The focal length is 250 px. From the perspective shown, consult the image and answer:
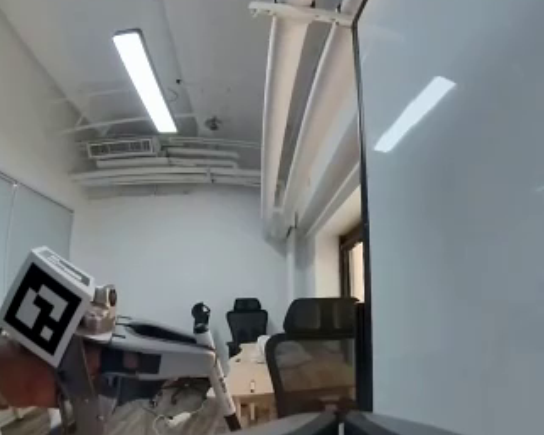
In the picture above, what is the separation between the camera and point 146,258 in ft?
11.534

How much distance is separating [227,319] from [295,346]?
214.3 cm

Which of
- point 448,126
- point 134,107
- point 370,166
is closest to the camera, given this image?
point 448,126

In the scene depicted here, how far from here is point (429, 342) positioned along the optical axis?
0.185 m

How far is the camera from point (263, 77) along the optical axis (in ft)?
7.590

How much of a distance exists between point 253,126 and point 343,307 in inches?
97.40

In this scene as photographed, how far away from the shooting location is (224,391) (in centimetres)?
22.4

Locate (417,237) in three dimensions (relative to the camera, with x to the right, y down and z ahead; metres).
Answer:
(0.144, 0.015, 0.230)

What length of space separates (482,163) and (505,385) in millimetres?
163

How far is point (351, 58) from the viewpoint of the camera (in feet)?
2.899

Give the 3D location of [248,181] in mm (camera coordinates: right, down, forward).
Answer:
(-310, -463, 3519)

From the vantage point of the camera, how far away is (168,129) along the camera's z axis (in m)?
2.540

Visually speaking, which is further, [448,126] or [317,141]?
[317,141]

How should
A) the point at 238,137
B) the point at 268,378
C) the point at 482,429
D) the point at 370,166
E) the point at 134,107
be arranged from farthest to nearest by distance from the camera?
the point at 238,137
the point at 134,107
the point at 268,378
the point at 370,166
the point at 482,429

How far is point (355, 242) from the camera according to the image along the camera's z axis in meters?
2.249

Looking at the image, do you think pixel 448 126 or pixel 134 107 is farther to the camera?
pixel 134 107

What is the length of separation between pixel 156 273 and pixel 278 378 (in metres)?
2.988

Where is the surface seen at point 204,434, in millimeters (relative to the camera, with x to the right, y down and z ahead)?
(-685, 1713, 1681)

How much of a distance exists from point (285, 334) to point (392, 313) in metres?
0.794

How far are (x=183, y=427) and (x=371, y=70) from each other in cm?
269.0

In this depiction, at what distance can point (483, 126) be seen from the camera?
0.154 meters

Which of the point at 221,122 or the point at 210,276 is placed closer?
the point at 221,122

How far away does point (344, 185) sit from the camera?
177.2cm
